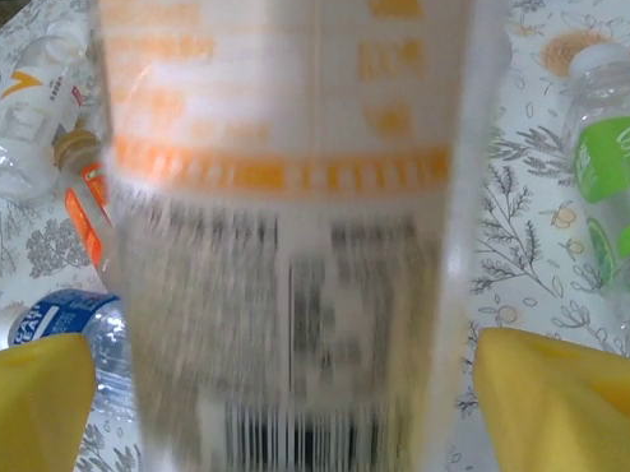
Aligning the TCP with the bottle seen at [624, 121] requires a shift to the right.
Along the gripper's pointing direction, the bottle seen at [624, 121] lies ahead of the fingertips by 16 cm.
